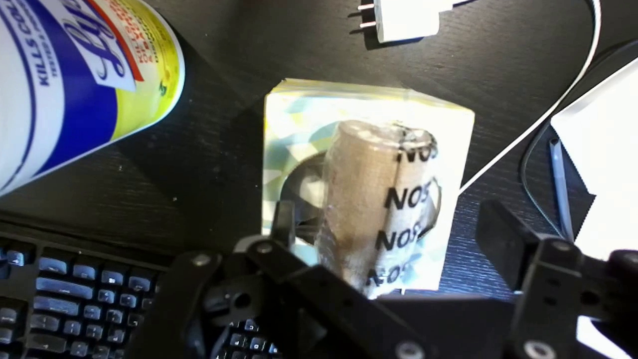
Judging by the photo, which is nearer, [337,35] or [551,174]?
[337,35]

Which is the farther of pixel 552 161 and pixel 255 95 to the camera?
pixel 552 161

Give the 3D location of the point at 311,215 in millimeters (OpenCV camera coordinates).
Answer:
(-5, 19, 194)

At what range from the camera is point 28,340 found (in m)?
0.33

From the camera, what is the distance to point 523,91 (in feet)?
1.05

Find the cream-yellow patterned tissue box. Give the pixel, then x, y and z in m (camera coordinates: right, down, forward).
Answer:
(453, 130), at (0.069, -0.026, 0.191)

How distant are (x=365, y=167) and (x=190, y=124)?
0.21m

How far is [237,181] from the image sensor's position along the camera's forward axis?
33.1cm

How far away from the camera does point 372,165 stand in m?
0.15

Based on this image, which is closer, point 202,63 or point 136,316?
point 202,63

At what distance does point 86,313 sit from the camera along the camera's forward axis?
12.90 inches

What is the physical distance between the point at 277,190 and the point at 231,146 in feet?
0.46

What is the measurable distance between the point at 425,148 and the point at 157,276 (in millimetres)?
281

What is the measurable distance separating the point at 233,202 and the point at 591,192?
1.116 ft

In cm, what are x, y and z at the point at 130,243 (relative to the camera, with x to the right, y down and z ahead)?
(-17.9, 6.0, 34.4)

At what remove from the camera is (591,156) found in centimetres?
33.9

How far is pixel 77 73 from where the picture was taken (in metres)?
0.16

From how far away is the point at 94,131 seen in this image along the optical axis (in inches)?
7.22
